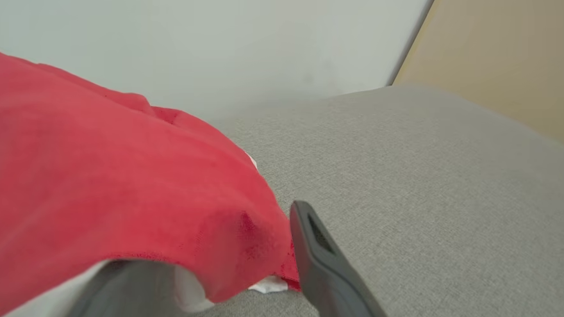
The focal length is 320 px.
- If you measured straight from point (257, 80) to point (361, 18) with a ruler, what would you get? In inches, please. Roughly is fine.
= 13
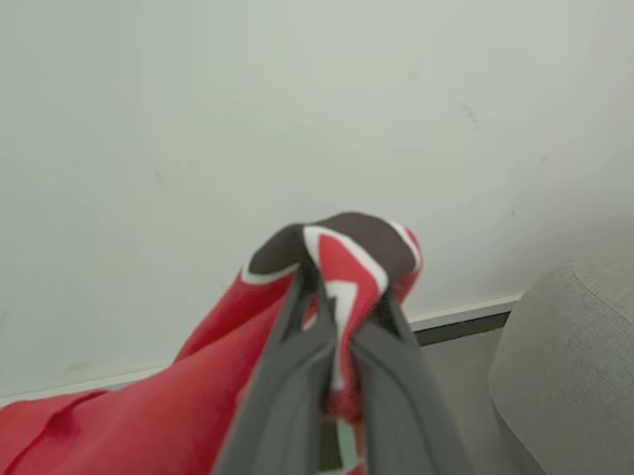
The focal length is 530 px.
- If you measured straight from point (324, 160) to point (298, 113) with a ruler, what would you get? In inches, please. Roughly is fine.
= 3
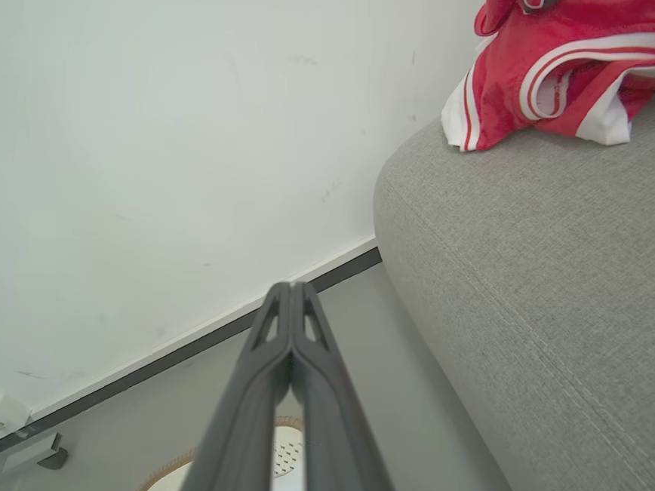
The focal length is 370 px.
- If you measured straight from point (131, 250) to point (109, 436) with a ruler, what would you get? In inches, please. Roughly is fine.
= 18
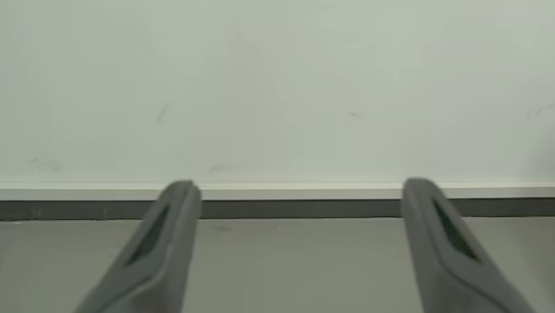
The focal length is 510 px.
- If you measured straight from point (363, 200) to point (255, 264) with a ruler, what would you get? In inches, please. Roughly is fine.
= 8
